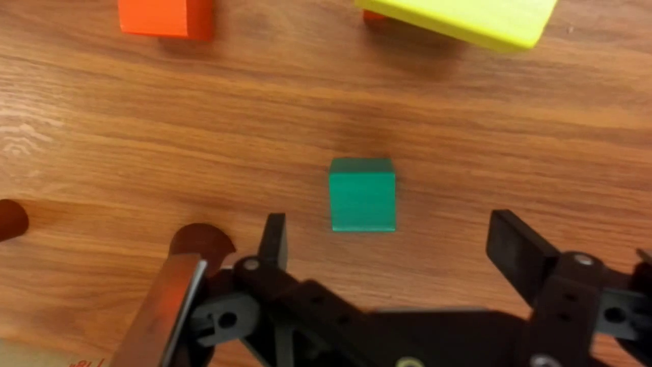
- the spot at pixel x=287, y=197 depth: 21.3 cm
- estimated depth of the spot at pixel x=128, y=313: 25.2 cm
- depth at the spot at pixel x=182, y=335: 8.7 cm
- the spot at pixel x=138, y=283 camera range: 24.4 cm
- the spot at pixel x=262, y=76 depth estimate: 19.5 cm
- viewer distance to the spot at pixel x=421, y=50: 18.1 cm
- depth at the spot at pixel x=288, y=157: 20.6 cm
